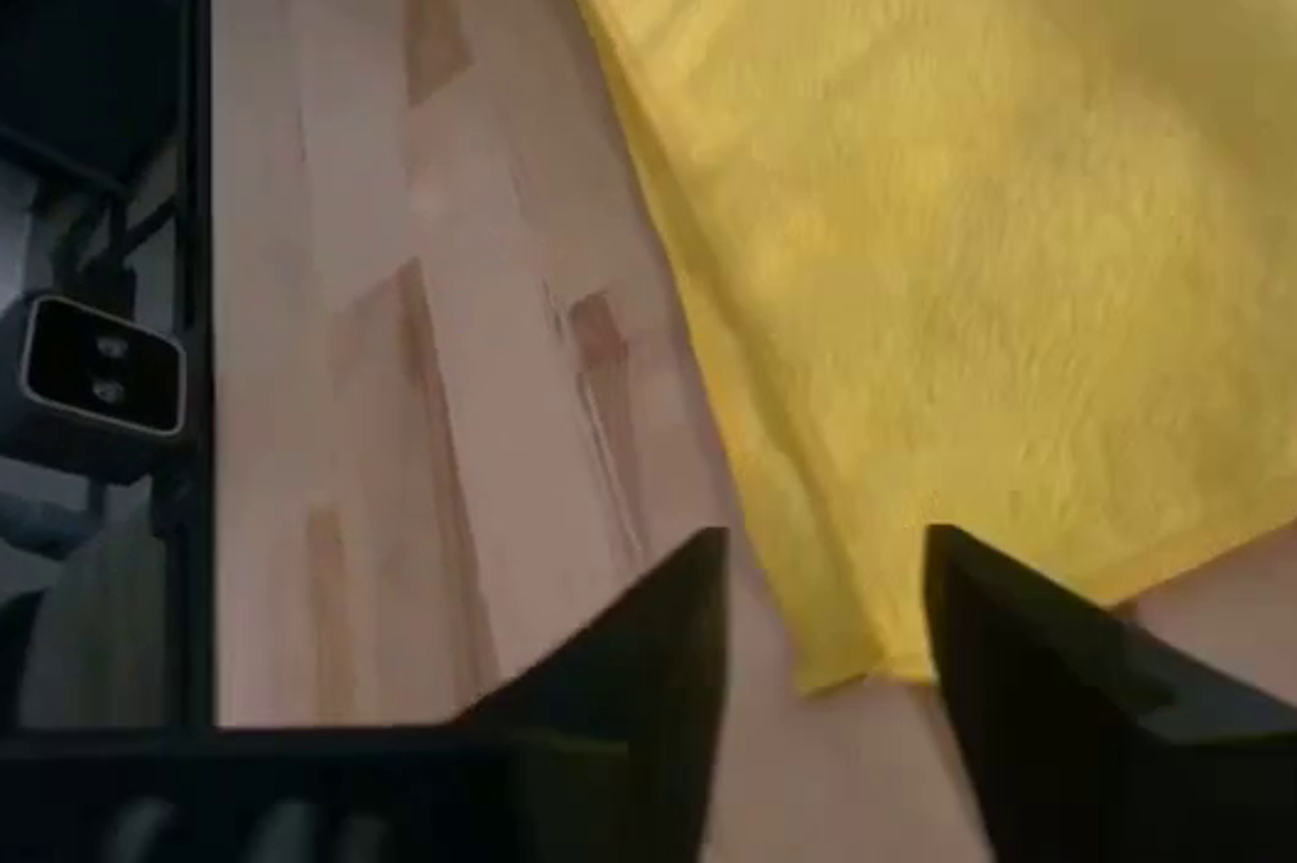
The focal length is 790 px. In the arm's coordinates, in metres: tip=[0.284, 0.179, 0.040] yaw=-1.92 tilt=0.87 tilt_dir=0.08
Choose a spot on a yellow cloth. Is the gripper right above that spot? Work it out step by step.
Yellow cloth: at (1097, 224)
Spot straight below the gripper: (927, 615)
Error right in the picture ≈ 0.041 m
Error up in the picture ≈ 0.077 m
Picture right, in the arm's axes = (cos(yaw), sin(yaw)) = (cos(-1.92), sin(-1.92)) = (-0.342, -0.940)
Picture up, in the arm's axes = (-sin(yaw), cos(yaw)) = (0.940, -0.342)
Move = error right × picture right + error up × picture up = 0.041 × (-0.342, -0.940) + 0.077 × (0.940, -0.342) = (0.058, -0.065) m
Target = tip + move = (0.284, 0.179) + (0.058, -0.065) = (0.342, 0.114) m
Length of the move = √(0.058² + (-0.065)²) = 0.087 m
Lined up (within 0.02 m)? 0.087 ≥ 0.02, so no
